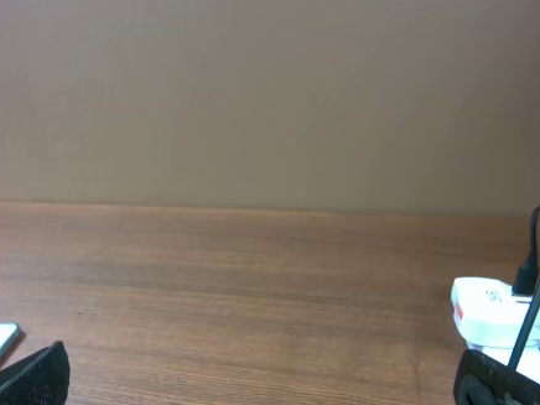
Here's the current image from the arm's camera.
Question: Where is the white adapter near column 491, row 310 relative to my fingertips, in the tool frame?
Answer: 178 mm to the right; 123 mm down; 186 mm forward

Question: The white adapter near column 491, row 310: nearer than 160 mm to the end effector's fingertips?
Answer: nope

